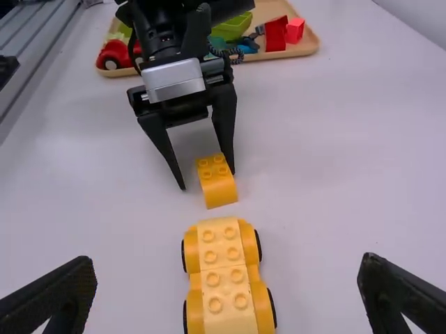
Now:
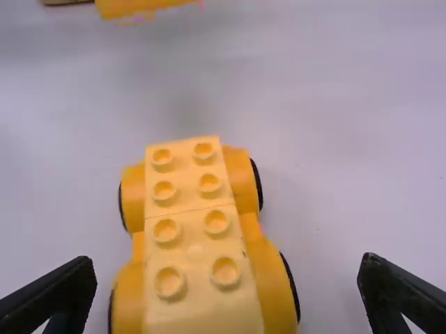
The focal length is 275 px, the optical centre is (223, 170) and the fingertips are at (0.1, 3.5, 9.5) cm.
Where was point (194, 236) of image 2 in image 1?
[226, 282]
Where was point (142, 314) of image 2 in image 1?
[202, 319]
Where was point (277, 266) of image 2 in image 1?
[265, 297]
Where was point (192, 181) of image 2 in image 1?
[224, 251]
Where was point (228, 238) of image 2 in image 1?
[242, 283]
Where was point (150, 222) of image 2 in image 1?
[203, 272]
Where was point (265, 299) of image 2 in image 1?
[258, 315]
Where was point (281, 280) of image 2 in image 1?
[267, 304]
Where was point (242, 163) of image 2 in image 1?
[250, 234]
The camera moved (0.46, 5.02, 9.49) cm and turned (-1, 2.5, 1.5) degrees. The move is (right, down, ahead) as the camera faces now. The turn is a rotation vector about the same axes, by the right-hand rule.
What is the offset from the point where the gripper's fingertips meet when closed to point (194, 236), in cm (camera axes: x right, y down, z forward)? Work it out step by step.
In image 1: (226, 282)
Lens distortion: small
Corrected for the turn = (226, 282) rotated by (1, -2.5, -1.5) degrees = (217, 277)
Shift in y = 277 − 236 = 41 px
Pixels from centre = 277 − 170 = 107 px
Depth = (focal length × move down − pixels from centre × move ahead) ÷ shift = (275 × 5.02 − 107 × 9.49) ÷ 41 = (1380.5 − 1015.43) ÷ 41 = 365.07 ÷ 41 = 8.9 cm
Right of the camera = (x − centre x) × depth ÷ focal length = (194 − 223) × 8.9 ÷ 275 = -0.9 cm
Down from the camera = (y − centre y) × depth ÷ focal length = (236 − 170) × 8.9 ÷ 275 = 2.1 cm
Offset = (right, down, depth) − fingertips = (-0.9, 2.1, 8.9) − (0.1, 3.5, 9.5) = (-1.0, -1.4, -0.6) cm
Between the fingers? maybe
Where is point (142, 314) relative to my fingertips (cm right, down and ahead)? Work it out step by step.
In image 1: (202, 319)
Lens distortion: small
Corrected for the turn = (202, 319) rotated by (1, -2.5, -1.5) degrees = (194, 314)
Shift in x = 194 − 142 = 52 px
Pixels from centre = 194 − 223 = -29 px
Depth = (focal length × move right − pixels from centre × move ahead) ÷ shift = (275 × 0.46 − (-29) × 9.49) ÷ 52 = (126.5 − (-275.21)) ÷ 52 = 401.71 ÷ 52 = 7.7 cm
Right of the camera = (x − centre x) × depth ÷ focal length = (142 − 223) × 7.7 ÷ 275 = -2.3 cm
Down from the camera = (y − centre y) × depth ÷ focal length = (314 − 170) × 7.7 ÷ 275 = 4.0 cm
Offset = (right, down, depth) − fingertips = (-2.3, 4.0, 7.7) − (0.1, 3.5, 9.5) = (-2.4, 0.5, -1.8) cm
Between the fingers? maybe
